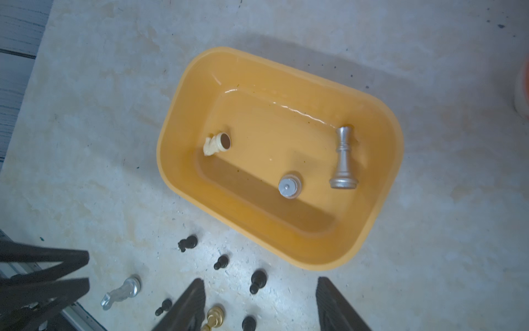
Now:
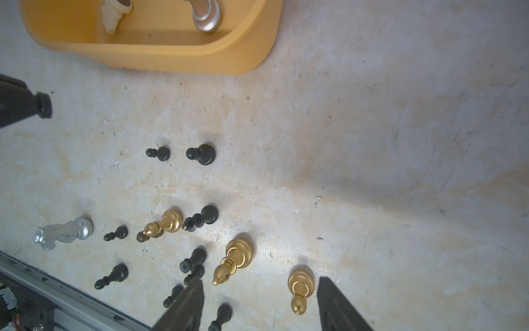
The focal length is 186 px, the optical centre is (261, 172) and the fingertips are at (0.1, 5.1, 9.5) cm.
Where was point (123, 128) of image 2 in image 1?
[193, 224]
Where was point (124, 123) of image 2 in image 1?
[195, 221]
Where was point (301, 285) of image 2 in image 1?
out of view
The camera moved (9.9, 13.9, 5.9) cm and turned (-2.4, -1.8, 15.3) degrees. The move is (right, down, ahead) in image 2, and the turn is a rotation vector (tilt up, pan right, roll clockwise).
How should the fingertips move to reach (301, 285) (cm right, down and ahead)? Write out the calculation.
In image 1: out of view, so can't triangulate
Depth by eye ≈ 17.3 cm
Right of the camera ≈ 3.7 cm
Down from the camera ≈ 9.8 cm
Offset = (right, down, depth) - fingertips = (3.7, 9.8, 17.3) - (0.1, 5.1, 9.5) = (3.6, 4.7, 7.8) cm
If I closed now, would that point be between the fingertips? no
